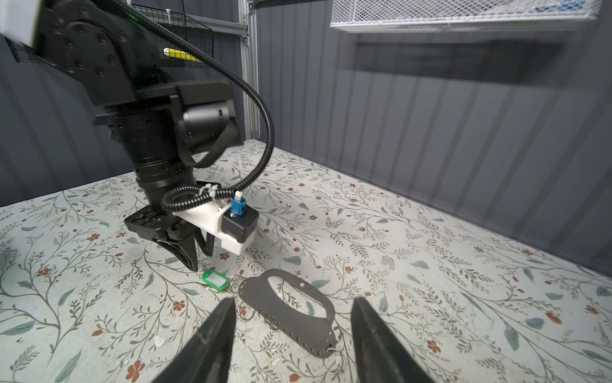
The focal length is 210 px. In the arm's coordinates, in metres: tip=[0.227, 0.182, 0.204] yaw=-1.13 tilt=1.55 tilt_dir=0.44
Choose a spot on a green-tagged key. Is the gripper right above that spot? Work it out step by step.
Green-tagged key: at (214, 279)
Going straight down, the gripper lands: below the picture
Offset right in the picture ~ -0.111 m
Offset up in the picture ~ 0.175 m
Picture right, in the arm's axes = (cos(yaw), sin(yaw)) = (cos(-1.13), sin(-1.13)) = (0.427, -0.904)
Picture up, in the arm's axes = (-sin(yaw), cos(yaw)) = (0.904, 0.427)
Move = offset right * picture right + offset up * picture up = -0.111 * (0.427, -0.904) + 0.175 * (0.904, 0.427) = (0.111, 0.175) m
Target = tip + move = (0.227, 0.182) + (0.111, 0.175) = (0.338, 0.357) m
Distance to move = sqrt(0.111**2 + 0.175**2) = 0.207 m
Lined up (within 0.02 m)? 0.207 >= 0.02, so no
